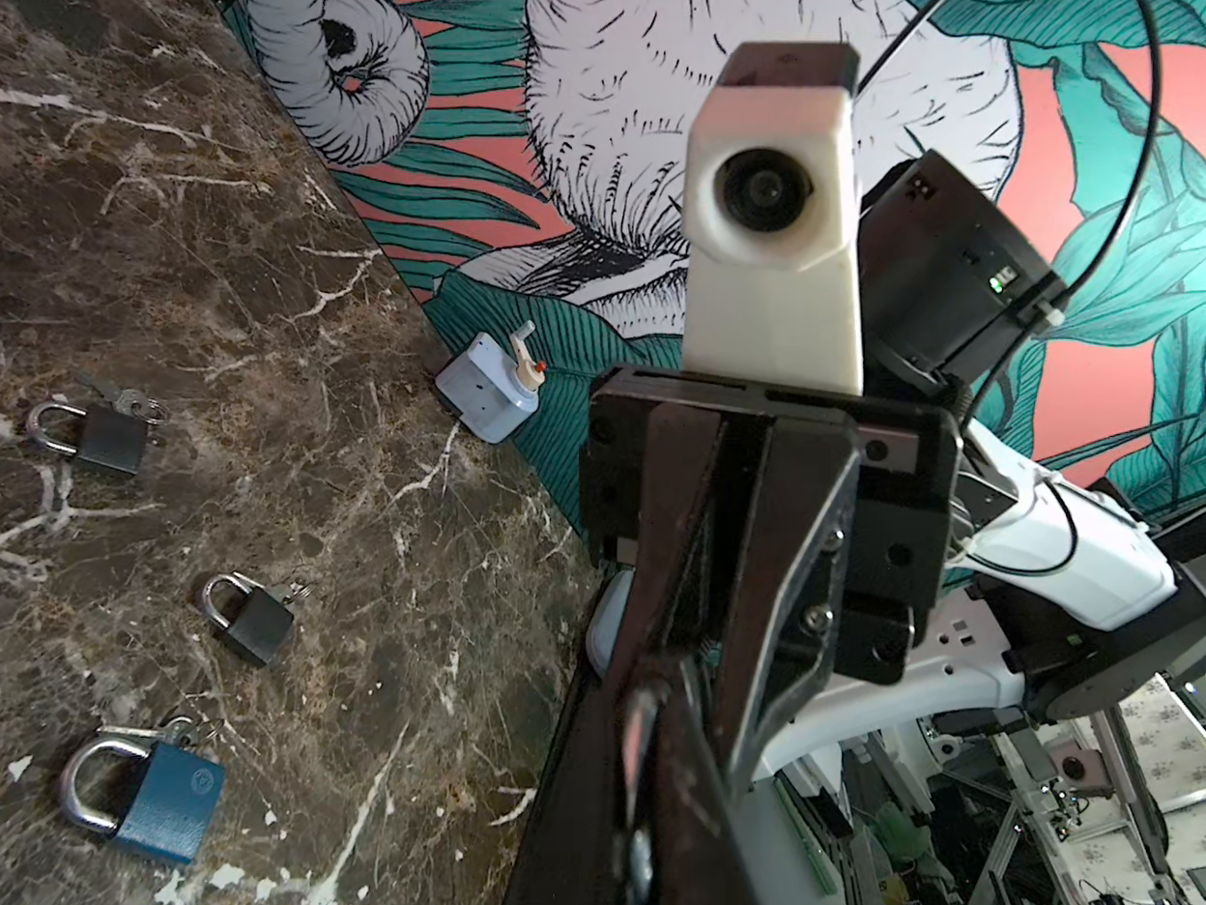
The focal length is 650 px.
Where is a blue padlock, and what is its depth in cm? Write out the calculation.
Pixel: (161, 829)
Edge pixels: (71, 756), (210, 821)
Size in pixels = √((210 - 71)² + (821 - 756)²) = 153 px
Physical size ≈ 6.3 cm
Distance from the camera = focal length · physical size / size in pixels = 650 · 6.3 / 153 = 26.8 cm
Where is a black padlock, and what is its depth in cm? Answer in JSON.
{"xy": [110, 446], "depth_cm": 33.8}
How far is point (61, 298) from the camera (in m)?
0.37
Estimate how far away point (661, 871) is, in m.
0.07
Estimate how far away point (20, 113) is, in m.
0.40
